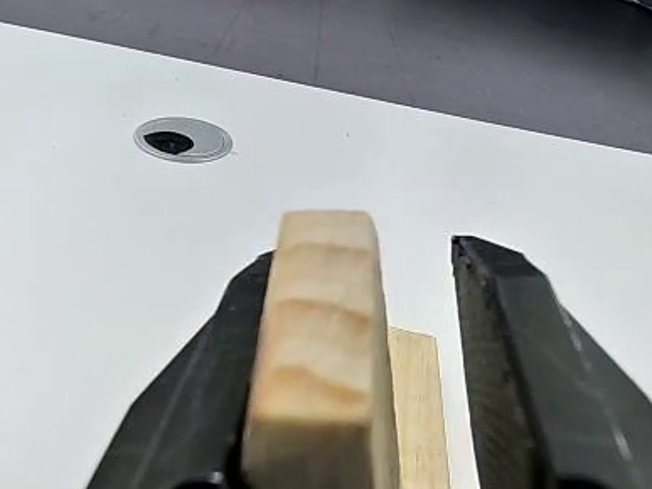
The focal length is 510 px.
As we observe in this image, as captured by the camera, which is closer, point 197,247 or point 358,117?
point 197,247

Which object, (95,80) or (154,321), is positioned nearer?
(154,321)

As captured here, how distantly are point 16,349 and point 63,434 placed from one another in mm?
44

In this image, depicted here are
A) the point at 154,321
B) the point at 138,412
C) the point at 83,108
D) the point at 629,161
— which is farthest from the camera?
the point at 629,161

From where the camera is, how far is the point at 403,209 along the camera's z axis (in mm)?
325

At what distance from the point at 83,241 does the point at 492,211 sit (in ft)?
0.794

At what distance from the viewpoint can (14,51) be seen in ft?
1.311

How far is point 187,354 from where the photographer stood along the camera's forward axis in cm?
7.6

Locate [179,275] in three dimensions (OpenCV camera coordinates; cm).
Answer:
(-6.7, 1.4, 25.2)

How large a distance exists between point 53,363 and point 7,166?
0.140 meters

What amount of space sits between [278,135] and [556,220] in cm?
20.8

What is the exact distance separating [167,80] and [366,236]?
373 millimetres

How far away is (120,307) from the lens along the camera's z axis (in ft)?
0.767

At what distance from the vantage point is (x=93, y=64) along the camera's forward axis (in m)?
0.405

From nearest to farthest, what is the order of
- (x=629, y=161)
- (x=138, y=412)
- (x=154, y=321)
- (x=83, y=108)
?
(x=138, y=412), (x=154, y=321), (x=83, y=108), (x=629, y=161)

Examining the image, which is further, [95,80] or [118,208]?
[95,80]

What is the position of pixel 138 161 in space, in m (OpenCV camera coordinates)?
(-0.109, -0.050, 0.321)

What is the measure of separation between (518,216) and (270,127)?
0.189 meters

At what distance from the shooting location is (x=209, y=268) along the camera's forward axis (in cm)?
25.9

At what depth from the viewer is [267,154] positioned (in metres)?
0.349

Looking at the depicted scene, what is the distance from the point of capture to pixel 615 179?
411 mm

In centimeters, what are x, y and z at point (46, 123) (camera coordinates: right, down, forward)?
(-16.7, -7.4, 33.4)

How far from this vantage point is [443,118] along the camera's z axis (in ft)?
1.452
